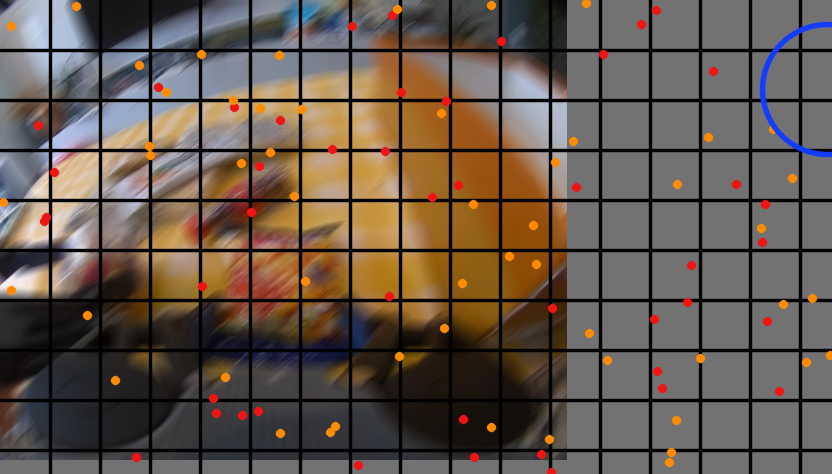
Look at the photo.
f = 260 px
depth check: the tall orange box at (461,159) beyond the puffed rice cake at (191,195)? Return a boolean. false
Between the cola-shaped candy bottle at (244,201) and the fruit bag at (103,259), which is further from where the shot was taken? the cola-shaped candy bottle
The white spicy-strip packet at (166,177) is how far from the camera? approx. 23.1 cm
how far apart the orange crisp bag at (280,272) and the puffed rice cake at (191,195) approx. 13.9 cm
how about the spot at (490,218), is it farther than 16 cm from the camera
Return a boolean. false
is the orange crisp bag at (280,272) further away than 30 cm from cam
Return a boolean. false
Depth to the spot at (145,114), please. approx. 147.5 cm
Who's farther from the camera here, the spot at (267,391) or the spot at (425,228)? the spot at (425,228)
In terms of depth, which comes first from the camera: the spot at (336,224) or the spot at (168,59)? the spot at (336,224)
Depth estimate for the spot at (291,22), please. approx. 123.6 cm
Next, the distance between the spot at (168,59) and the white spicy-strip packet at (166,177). approx. 173.9 cm
